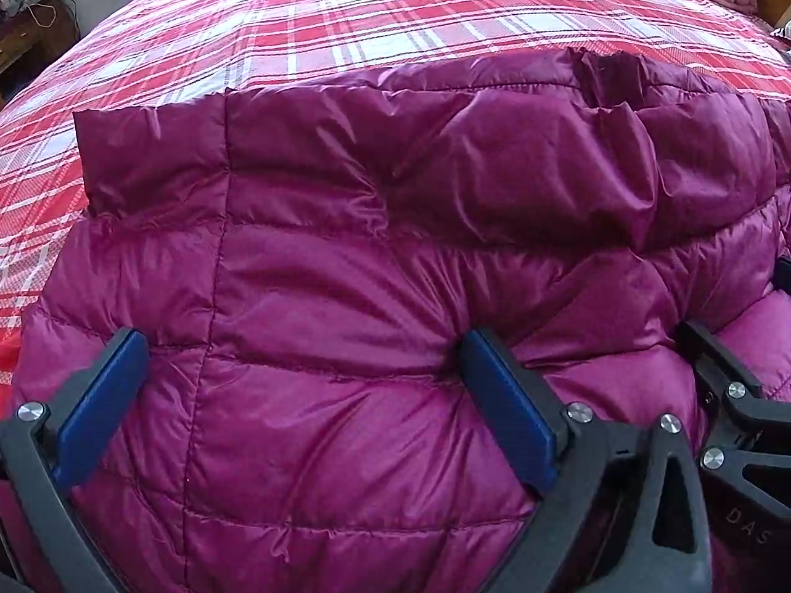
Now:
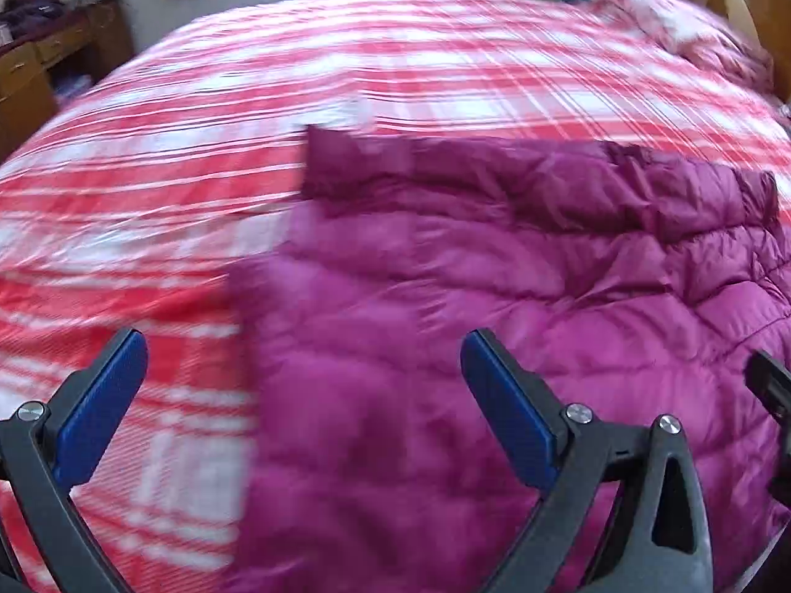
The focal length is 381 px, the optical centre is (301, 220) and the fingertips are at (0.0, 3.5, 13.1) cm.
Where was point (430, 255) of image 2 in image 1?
[233, 302]
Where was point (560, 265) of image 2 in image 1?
[462, 308]
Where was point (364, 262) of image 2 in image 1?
[137, 316]
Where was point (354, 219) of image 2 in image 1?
[138, 244]
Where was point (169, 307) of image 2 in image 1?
[0, 353]
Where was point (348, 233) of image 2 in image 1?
[127, 268]
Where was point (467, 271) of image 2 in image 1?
[283, 331]
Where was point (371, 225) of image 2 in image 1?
[157, 254]
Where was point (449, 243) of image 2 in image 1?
[268, 278]
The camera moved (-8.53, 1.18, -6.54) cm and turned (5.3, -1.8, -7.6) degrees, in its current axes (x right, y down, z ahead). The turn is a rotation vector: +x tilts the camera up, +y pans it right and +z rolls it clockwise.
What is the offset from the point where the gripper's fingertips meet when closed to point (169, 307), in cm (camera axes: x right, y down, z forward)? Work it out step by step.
Same point in image 1: (0, 353)
Lens distortion: too large to triangulate
Estimated depth ≈ 21.6 cm
Right of the camera ≈ -7.9 cm
Down from the camera ≈ 5.2 cm
Offset = (right, down, depth) - fingertips = (-7.9, 5.2, 21.6) - (0.0, 3.5, 13.1) = (-7.9, 1.7, 8.5) cm
If I closed now, would that point be between the fingertips? no
